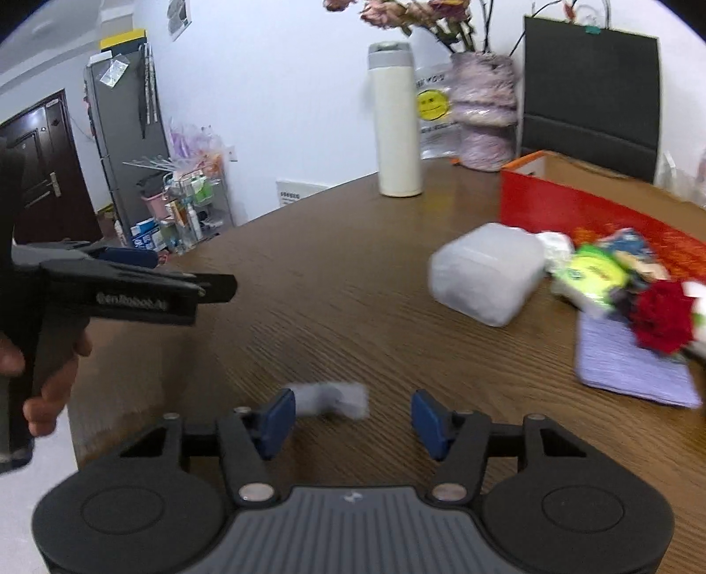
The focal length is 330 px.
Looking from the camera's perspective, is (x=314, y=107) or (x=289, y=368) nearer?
(x=289, y=368)

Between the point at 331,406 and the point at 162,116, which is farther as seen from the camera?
the point at 162,116

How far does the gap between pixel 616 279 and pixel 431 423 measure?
0.212 meters

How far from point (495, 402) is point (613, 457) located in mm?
79

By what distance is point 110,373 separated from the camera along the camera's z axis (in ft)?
0.705

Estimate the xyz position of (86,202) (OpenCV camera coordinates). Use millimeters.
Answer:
(-2924, -1263, 2498)

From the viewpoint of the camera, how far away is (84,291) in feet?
0.375

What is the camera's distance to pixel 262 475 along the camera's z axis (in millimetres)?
62

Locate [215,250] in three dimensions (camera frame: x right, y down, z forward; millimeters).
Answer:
(-173, -84, 372)

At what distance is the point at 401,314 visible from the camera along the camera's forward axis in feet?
0.769

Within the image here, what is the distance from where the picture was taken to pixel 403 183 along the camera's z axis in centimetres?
42.8

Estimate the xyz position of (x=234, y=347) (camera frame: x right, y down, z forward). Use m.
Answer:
(-0.088, 0.021, 0.226)

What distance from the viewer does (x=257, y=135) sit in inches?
46.72

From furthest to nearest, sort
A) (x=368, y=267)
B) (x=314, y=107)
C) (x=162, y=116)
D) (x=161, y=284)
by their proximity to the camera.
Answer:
(x=162, y=116)
(x=314, y=107)
(x=368, y=267)
(x=161, y=284)

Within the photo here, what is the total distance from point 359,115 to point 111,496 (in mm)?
975

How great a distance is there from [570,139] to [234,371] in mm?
580

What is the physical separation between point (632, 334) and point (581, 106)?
423mm

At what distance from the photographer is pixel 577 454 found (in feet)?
0.215

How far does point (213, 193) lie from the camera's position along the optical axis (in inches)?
60.78

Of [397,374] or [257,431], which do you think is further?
[397,374]

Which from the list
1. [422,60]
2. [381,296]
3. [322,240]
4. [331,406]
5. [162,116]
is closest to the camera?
[331,406]

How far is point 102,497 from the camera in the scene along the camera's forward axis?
0.042 metres

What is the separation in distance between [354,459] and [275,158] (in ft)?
4.240
